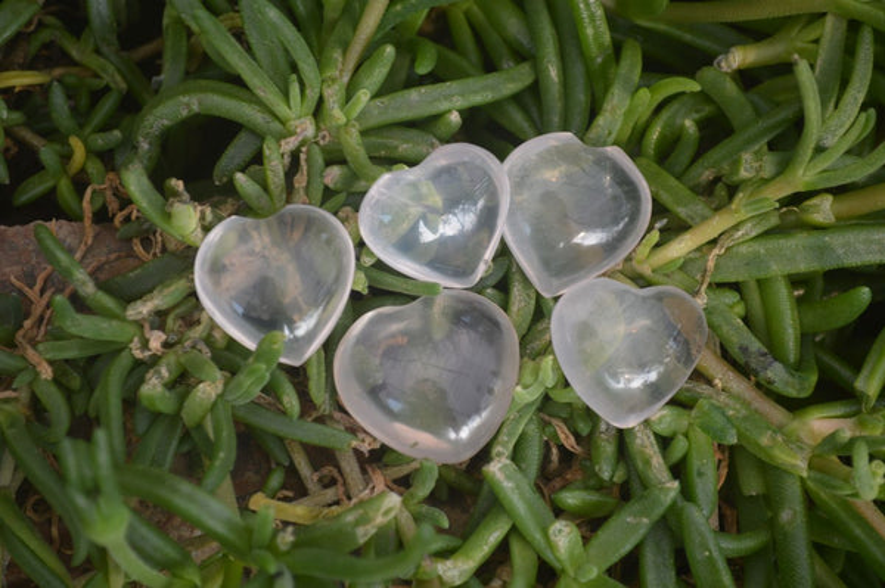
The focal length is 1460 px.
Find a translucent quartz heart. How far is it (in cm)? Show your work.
Position in the image: (429, 375)
Opposite edges: (338, 389), (518, 360)
Size in pixels = √((518 - 338)² + (389 - 360)²) = 182 px
True size ≈ 3.0 cm
Depth = focal length × true size / size in pixels = 1460 × 3.0 / 182 = 24.1 cm
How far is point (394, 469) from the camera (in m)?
0.249
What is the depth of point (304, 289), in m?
0.235
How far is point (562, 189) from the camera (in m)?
0.247
